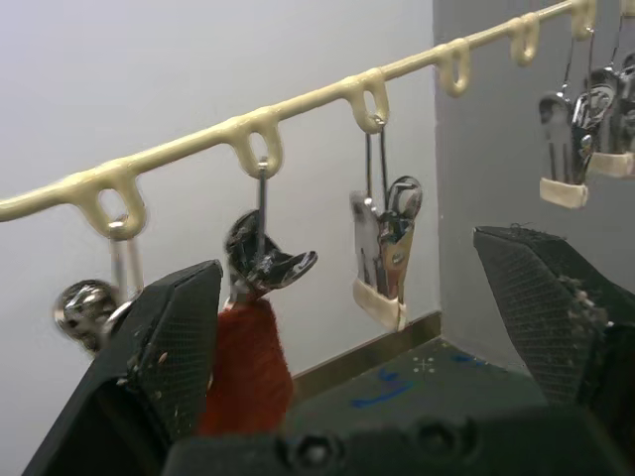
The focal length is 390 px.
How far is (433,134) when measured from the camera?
0.905m

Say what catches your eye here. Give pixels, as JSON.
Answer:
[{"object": "rust red sock", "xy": [242, 382]}]

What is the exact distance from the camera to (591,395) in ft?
0.213

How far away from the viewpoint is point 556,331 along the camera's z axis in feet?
0.237

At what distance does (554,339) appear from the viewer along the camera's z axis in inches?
2.88

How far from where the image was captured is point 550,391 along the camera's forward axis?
0.247 ft

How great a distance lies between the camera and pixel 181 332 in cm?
7.9

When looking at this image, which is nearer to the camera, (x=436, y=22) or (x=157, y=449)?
(x=157, y=449)

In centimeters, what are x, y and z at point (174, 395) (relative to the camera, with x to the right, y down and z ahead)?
(-2.7, 2.9, 7.2)

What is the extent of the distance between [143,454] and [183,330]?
0.075 feet

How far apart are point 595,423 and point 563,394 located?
0.021 m

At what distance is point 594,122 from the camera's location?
18.7 cm

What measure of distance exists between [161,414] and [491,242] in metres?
0.084

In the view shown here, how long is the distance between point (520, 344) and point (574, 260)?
0.073 ft

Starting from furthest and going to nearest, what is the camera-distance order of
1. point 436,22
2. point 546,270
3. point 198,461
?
point 436,22 > point 546,270 > point 198,461

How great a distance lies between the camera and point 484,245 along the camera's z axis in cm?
10.6

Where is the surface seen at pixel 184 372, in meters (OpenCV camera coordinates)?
(-0.027, 0.027, 0.077)

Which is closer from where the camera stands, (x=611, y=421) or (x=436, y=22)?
(x=611, y=421)
